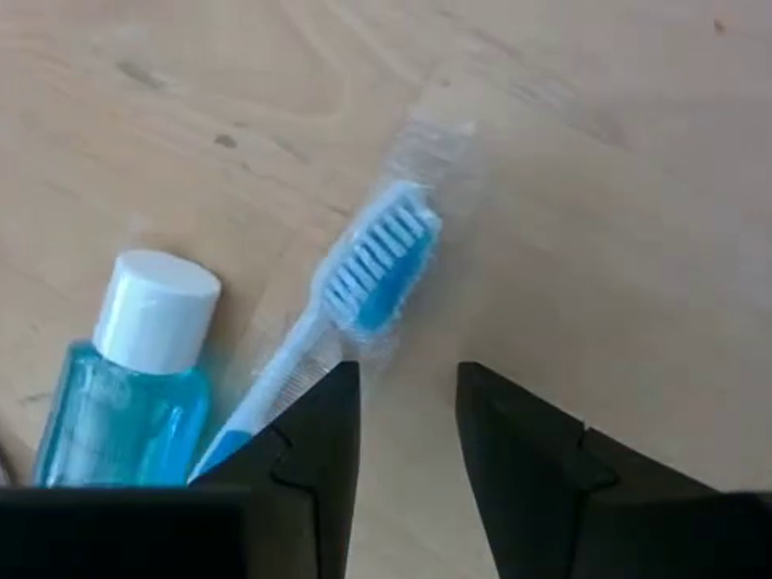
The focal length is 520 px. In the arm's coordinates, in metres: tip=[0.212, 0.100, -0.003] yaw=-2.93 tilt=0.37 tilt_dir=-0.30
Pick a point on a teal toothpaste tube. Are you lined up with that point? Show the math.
Teal toothpaste tube: at (147, 394)
Going straight down, the gripper lands at: (411, 372)
Offset right in the image ≈ -0.055 m
Offset up in the image ≈ -0.005 m
Image right, in the arm's axes = (cos(yaw), sin(yaw)) = (cos(-2.93), sin(-2.93)) = (-0.978, -0.210)
Image up, in the arm's axes = (-sin(yaw), cos(yaw)) = (0.210, -0.978)
Move = offset right × image right + offset up × image up = -0.055 × (-0.978, -0.210) + (-0.005) × (0.210, -0.978) = (0.053, 0.016) m
Goal = tip + move = (0.212, 0.100) + (0.053, 0.016) = (0.265, 0.116) m
Length of the move = √(0.053² + 0.016²) = 0.055 m
Lined up (within 0.02 m)? 0.055 ≥ 0.02, so no
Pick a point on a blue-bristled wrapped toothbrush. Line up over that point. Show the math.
Blue-bristled wrapped toothbrush: at (344, 306)
Going straight down, the gripper lands at: (411, 372)
Offset right in the image ≈ -0.012 m
Offset up in the image ≈ 0.015 m
Image right, in the arm's axes = (cos(yaw), sin(yaw)) = (cos(-2.93), sin(-2.93)) = (-0.978, -0.210)
Image up, in the arm's axes = (-sin(yaw), cos(yaw)) = (0.210, -0.978)
Move = offset right × image right + offset up × image up = -0.012 × (-0.978, -0.210) + 0.015 × (0.210, -0.978) = (0.015, -0.012) m
Goal = tip + move = (0.212, 0.100) + (0.015, -0.012) = (0.227, 0.088) m
Length of the move = √(0.015² + (-0.012)²) = 0.019 m
Already lined up (within 0.02 m)? 0.019 < 0.02, so yes
